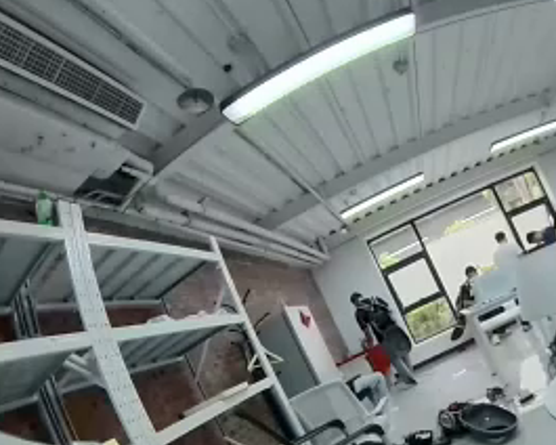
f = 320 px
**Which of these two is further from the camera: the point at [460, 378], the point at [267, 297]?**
point at [267, 297]

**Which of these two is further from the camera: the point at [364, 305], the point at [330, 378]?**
point at [364, 305]

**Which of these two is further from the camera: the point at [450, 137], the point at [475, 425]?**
point at [450, 137]

